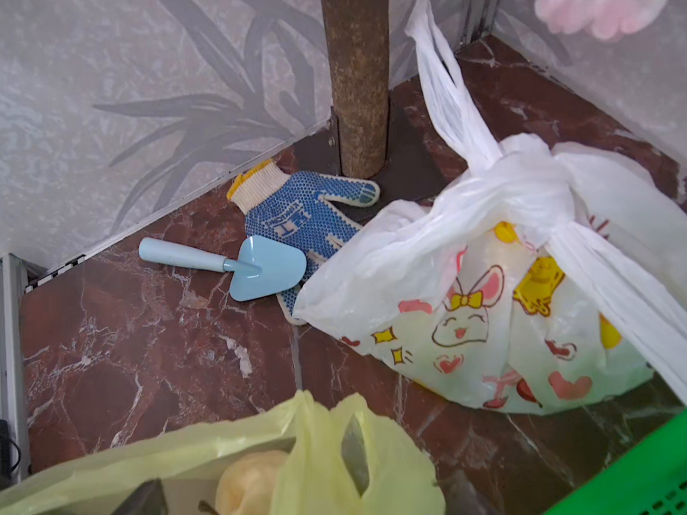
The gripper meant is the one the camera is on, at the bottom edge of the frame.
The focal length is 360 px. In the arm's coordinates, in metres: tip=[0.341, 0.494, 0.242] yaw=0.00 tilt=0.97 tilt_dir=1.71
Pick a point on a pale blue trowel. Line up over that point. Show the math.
Pale blue trowel: at (245, 266)
Going straight down, the gripper lands at: (358, 499)
Error right in the picture ~ -0.108 m
Error up in the picture ~ 0.209 m
Picture right, in the arm's axes = (cos(yaw), sin(yaw)) = (cos(0.00), sin(0.00)) = (1.000, 0.000)
Picture up, in the arm's axes = (-sin(yaw), cos(yaw)) = (0.000, 1.000)
Move = error right * picture right + error up * picture up = -0.108 * (1.000, 0.000) + 0.209 * (0.000, 1.000) = (-0.108, 0.209) m
Goal = tip + move = (0.341, 0.494) + (-0.108, 0.209) = (0.233, 0.703) m
Distance to move = sqrt((-0.108)**2 + 0.209**2) = 0.235 m
Lined up to begin with (within 0.02 m)? 0.235 >= 0.02, so no
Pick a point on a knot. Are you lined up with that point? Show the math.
Knot: at (519, 183)
Going straight down, the gripper lands at: (358, 499)
Error right in the picture ~ 0.106 m
Error up in the picture ~ 0.140 m
Picture right, in the arm's axes = (cos(yaw), sin(yaw)) = (cos(0.00), sin(0.00)) = (1.000, 0.000)
Picture up, in the arm's axes = (-sin(yaw), cos(yaw)) = (0.000, 1.000)
Move = error right * picture right + error up * picture up = 0.106 * (1.000, 0.000) + 0.140 * (0.000, 1.000) = (0.106, 0.140) m
Goal = tip + move = (0.341, 0.494) + (0.106, 0.140) = (0.447, 0.634) m
Distance to move = sqrt(0.106**2 + 0.140**2) = 0.176 m
Lined up (within 0.02 m)? 0.176 >= 0.02, so no
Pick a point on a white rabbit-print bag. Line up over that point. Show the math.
White rabbit-print bag: at (492, 304)
Going straight down, the gripper lands at: (358, 499)
Error right in the picture ~ 0.105 m
Error up in the picture ~ 0.112 m
Picture right, in the arm's axes = (cos(yaw), sin(yaw)) = (cos(0.00), sin(0.00)) = (1.000, 0.000)
Picture up, in the arm's axes = (-sin(yaw), cos(yaw)) = (0.000, 1.000)
Move = error right * picture right + error up * picture up = 0.105 * (1.000, 0.000) + 0.112 * (0.000, 1.000) = (0.105, 0.112) m
Goal = tip + move = (0.341, 0.494) + (0.105, 0.112) = (0.446, 0.606) m
Distance to move = sqrt(0.105**2 + 0.112**2) = 0.154 m
Lined up to begin with (within 0.02 m)? 0.154 >= 0.02, so no
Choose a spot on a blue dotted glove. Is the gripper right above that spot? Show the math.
Blue dotted glove: at (300, 216)
Going straight down, the gripper lands at: (358, 499)
Error right in the picture ~ -0.048 m
Error up in the picture ~ 0.266 m
Picture right, in the arm's axes = (cos(yaw), sin(yaw)) = (cos(0.00), sin(0.00)) = (1.000, 0.000)
Picture up, in the arm's axes = (-sin(yaw), cos(yaw)) = (0.000, 1.000)
Move = error right * picture right + error up * picture up = -0.048 * (1.000, 0.000) + 0.266 * (0.000, 1.000) = (-0.048, 0.266) m
Goal = tip + move = (0.341, 0.494) + (-0.048, 0.266) = (0.293, 0.760) m
Distance to move = sqrt((-0.048)**2 + 0.266**2) = 0.270 m
Lined up (within 0.02 m)? 0.270 >= 0.02, so no
